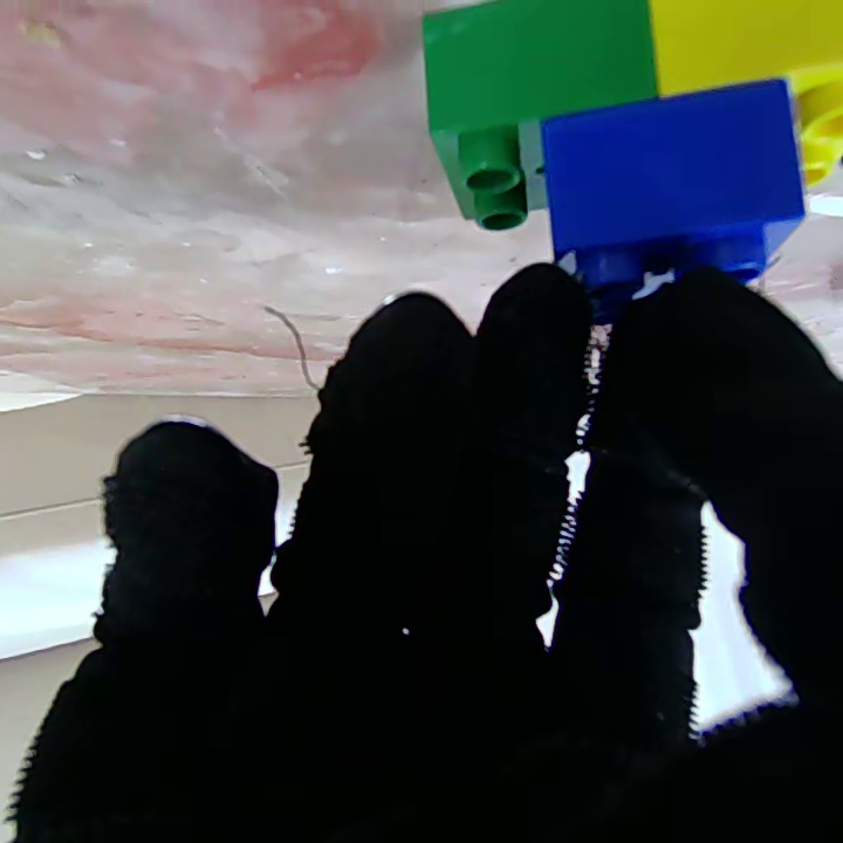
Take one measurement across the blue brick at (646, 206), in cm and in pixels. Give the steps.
Actual size ≈ 3.4 cm
Opposite edges: (552, 223), (800, 181)
Size in pixels = √((800 − 552)² + (223 − 181)²) = 252 px
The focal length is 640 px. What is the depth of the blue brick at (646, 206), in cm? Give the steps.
Distance = focal length × actual size ÷ size in pixels = 640 × 3.4 ÷ 252 = 8.6 cm
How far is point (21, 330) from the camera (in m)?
0.25
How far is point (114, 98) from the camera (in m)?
0.11
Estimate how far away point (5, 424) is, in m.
0.36
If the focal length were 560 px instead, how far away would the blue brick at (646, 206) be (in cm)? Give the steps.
Distance = focal length × actual size ÷ size in pixels = 560 × 3.4 ÷ 252 = 7.6 cm
